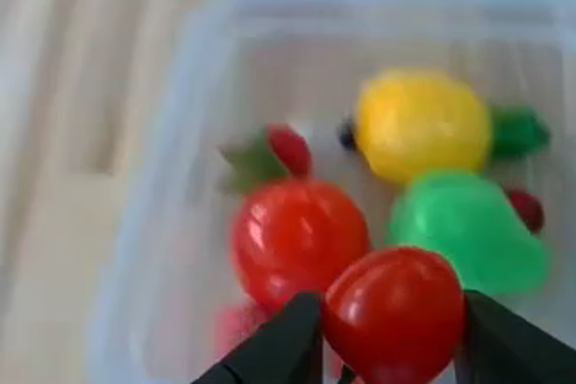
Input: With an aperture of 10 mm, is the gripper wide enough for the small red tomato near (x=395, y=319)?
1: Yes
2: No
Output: 2: No
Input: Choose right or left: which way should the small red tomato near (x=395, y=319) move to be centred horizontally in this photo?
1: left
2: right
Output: 1: left
